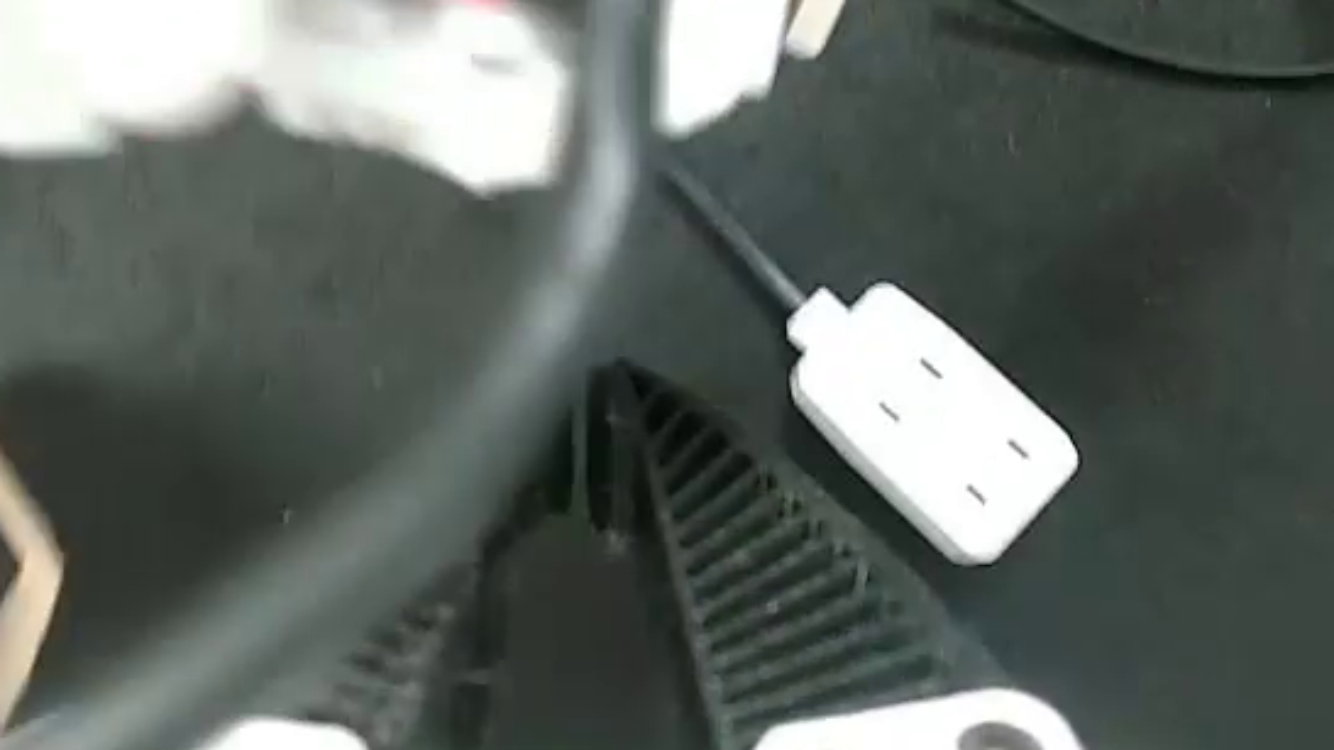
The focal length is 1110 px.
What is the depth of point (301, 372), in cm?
22.3
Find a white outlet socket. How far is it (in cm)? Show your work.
Position in the image: (936, 423)
Opposite edges: (799, 306), (1034, 519)
Size in pixels = sqrt((1034 - 799)^2 + (519 - 306)^2) = 317 px
True size: about 5.8 cm
Depth = focal length * true size / size in pixels = 1110 * 5.8 / 317 = 20.3 cm
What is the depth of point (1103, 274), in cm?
23.7
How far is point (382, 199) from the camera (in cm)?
23.1
